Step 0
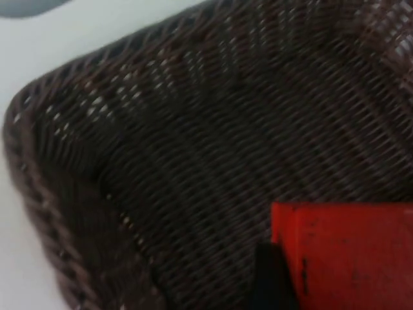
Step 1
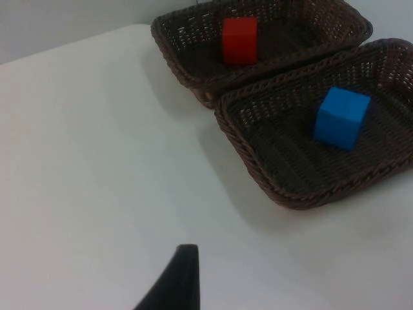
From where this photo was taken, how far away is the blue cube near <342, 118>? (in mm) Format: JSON {"value_mm": 466}
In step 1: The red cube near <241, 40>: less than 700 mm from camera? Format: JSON {"value": true}
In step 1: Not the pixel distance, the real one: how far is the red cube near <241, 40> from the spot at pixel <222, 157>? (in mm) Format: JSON {"value_mm": 183}
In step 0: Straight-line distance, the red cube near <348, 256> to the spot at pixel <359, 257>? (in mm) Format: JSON {"value_mm": 2}
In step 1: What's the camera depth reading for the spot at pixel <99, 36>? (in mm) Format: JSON {"value_mm": 723}
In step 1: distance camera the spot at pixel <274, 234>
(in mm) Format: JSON {"value_mm": 441}
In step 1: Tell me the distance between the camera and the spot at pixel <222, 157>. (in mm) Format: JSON {"value_mm": 519}
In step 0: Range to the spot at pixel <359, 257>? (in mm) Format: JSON {"value_mm": 90}
